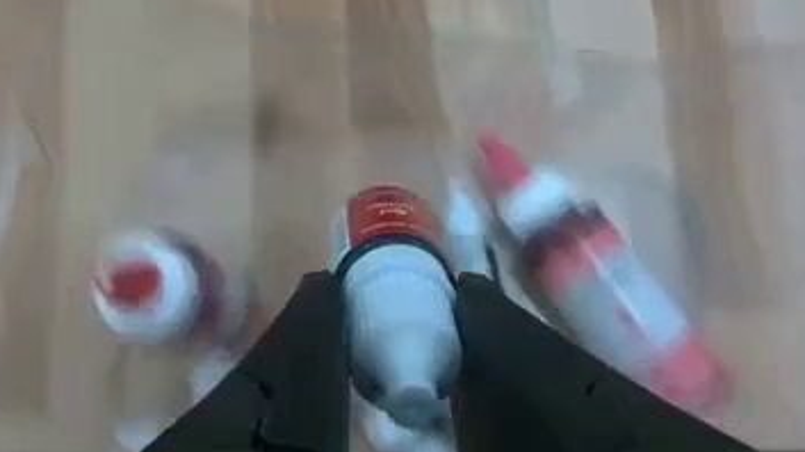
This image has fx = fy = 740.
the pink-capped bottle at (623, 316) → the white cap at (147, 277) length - 0.163 metres
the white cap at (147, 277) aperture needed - 0.030 metres
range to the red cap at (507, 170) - 0.283 metres
